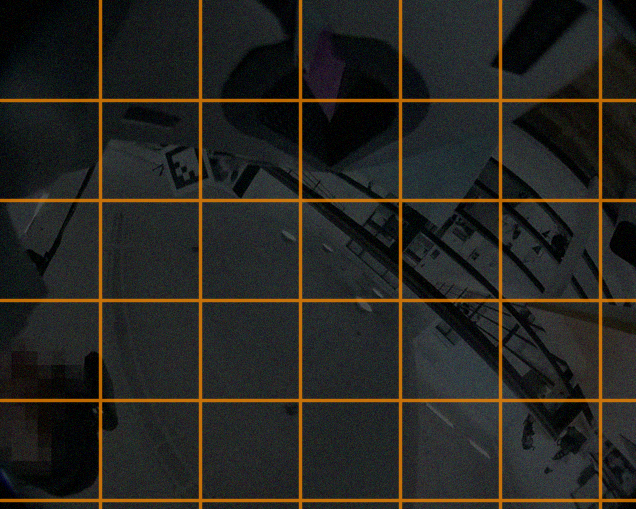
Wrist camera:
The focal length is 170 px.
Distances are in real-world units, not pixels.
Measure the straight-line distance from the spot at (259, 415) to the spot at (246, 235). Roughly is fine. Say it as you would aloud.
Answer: Four hundred seventeen centimetres.
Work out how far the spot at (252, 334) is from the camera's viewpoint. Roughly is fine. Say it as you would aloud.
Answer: Two hundred seventy-three centimetres.
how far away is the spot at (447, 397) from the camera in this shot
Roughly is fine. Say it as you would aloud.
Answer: Three hundred fourteen centimetres.
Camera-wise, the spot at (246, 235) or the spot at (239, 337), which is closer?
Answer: The spot at (239, 337).
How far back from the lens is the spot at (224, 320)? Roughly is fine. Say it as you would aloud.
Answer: Two hundred sixty-three centimetres.
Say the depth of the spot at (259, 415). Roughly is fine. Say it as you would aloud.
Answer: One hundred seventy-one centimetres.
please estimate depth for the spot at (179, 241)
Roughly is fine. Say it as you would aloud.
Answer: Three hundred eleven centimetres.
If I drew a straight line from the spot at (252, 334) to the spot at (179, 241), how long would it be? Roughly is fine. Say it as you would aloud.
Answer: Two hundred forty-five centimetres.
